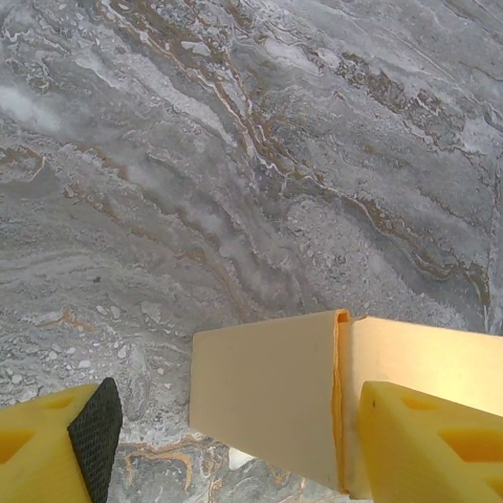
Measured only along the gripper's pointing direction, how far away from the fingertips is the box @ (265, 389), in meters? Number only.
0.025
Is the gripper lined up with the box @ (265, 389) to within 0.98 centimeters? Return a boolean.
False
